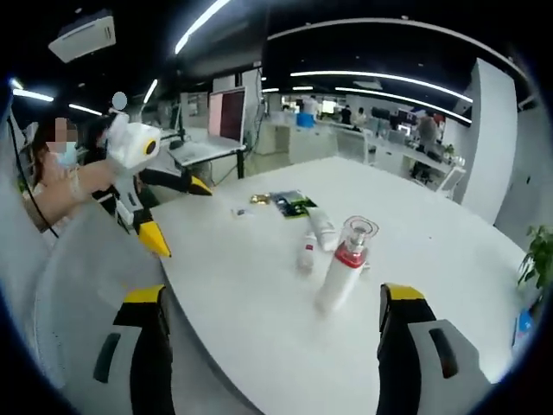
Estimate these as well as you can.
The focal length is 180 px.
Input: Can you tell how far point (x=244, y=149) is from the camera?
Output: Looks like 700 mm.
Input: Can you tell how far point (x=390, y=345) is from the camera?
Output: Looks like 50 mm.
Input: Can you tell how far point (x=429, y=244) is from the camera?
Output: Looks like 389 mm.
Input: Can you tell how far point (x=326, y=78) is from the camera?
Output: Looks like 4360 mm.
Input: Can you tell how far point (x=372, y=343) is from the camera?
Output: Looks like 195 mm.
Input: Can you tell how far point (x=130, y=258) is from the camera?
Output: Looks like 328 mm.
